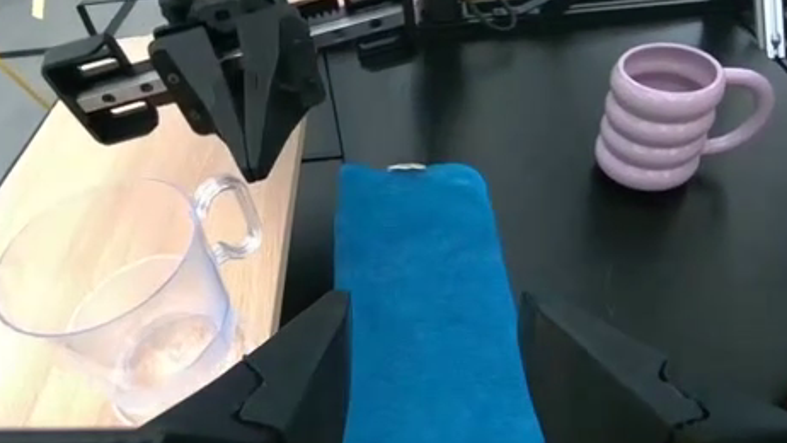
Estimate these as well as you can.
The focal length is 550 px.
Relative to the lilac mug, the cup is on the left in the image.
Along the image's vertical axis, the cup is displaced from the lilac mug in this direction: down.
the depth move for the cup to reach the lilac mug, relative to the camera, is farther
